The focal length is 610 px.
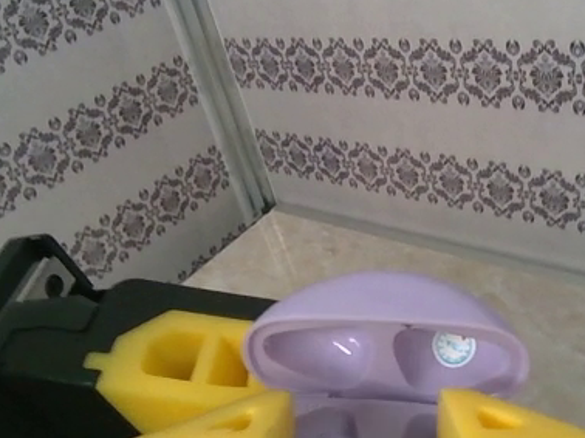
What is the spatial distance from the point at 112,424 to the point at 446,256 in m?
0.597

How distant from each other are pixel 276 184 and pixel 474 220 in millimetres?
328

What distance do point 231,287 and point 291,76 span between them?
0.880 feet

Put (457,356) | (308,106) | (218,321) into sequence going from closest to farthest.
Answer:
(457,356), (218,321), (308,106)

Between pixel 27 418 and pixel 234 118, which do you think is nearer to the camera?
pixel 27 418

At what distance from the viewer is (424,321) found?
0.095 m

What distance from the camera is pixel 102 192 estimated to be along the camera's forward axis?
0.768 meters

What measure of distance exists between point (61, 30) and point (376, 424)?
0.692 m

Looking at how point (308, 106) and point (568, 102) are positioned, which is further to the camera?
point (308, 106)

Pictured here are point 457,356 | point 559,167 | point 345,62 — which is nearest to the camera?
point 457,356

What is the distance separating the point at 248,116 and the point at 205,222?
0.162m

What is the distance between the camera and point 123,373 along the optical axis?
0.115 m

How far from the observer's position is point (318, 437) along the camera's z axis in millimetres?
104

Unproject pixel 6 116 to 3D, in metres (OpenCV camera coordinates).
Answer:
(-0.298, -0.108, 0.672)

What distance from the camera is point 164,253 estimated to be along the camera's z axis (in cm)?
84.8

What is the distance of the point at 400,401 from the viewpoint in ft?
0.338

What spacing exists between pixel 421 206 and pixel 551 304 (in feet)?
0.676

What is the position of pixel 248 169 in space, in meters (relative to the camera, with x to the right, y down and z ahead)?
(-0.062, -0.073, 0.900)

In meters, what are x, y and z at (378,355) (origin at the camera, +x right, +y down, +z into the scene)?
(0.015, 0.023, 0.104)

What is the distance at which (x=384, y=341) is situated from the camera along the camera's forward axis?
0.334 ft

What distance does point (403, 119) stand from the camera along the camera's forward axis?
67.1cm

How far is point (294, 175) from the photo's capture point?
86.4cm

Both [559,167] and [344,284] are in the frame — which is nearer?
[344,284]
